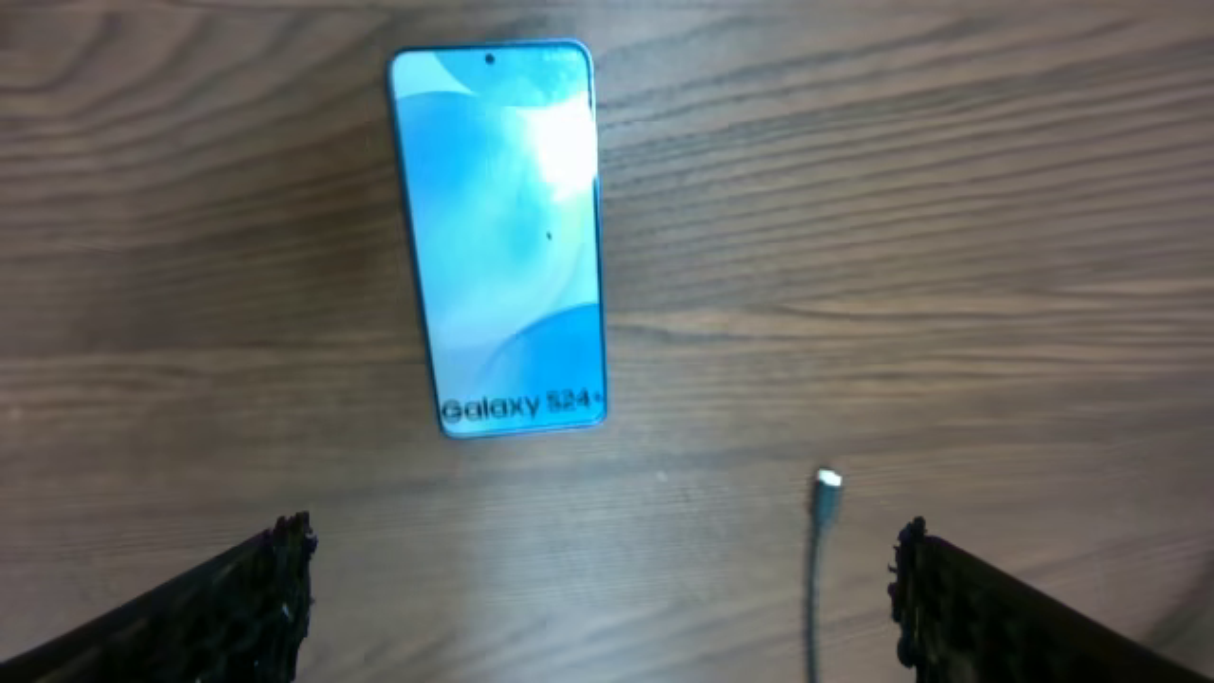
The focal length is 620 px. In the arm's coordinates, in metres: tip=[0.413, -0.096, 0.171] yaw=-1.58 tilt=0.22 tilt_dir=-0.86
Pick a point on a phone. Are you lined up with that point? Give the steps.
Phone: at (497, 239)
Where the gripper would land: (539, 298)
Gap right in the image ≈ -0.016 m
Gap up in the image ≈ 0.024 m
Image right, in the arm's axes = (cos(yaw), sin(yaw)) = (cos(-1.58), sin(-1.58)) = (-0.009, -1.000)
Image up, in the arm's axes = (-sin(yaw), cos(yaw)) = (1.000, -0.009)
Move = gap right · image right + gap up · image up = -0.016 · (-0.009, -1.000) + 0.024 · (1.000, -0.009) = (0.024, 0.016) m
Target = tip + move = (0.413, -0.096) + (0.024, 0.016) = (0.437, -0.080) m
Distance to move = √(0.024² + 0.016²) = 0.029 m
Lined up (within 0.02 m)? 0.029 ≥ 0.02, so no
